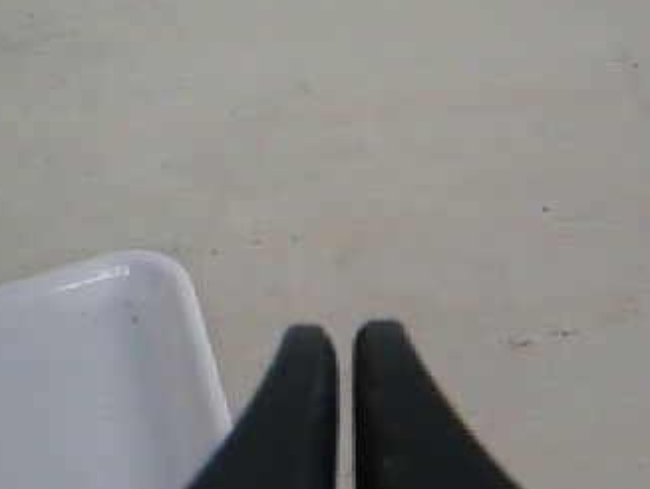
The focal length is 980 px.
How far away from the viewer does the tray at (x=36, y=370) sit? 37.2 cm or so.
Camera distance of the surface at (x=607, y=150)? The surface at (x=607, y=150) sits about 43.3 cm away.
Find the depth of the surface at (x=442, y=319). Maybe 36.9 cm.
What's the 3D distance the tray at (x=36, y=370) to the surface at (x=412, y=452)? Roughly 30.6 cm in a straight line.
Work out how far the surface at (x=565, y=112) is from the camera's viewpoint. I'd say 45.7 cm.
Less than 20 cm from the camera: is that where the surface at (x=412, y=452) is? Yep.
